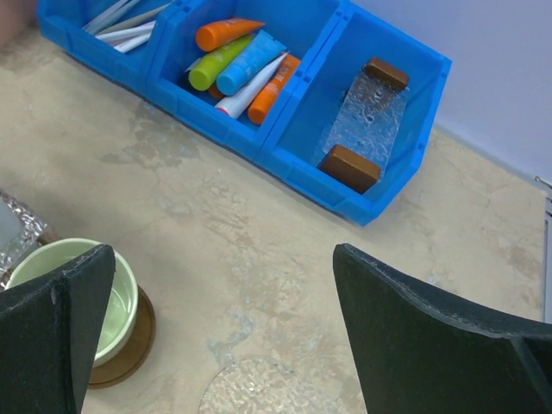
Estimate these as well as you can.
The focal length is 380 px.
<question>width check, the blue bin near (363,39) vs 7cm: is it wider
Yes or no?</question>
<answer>Yes</answer>
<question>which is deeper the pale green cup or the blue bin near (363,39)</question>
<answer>The blue bin</answer>
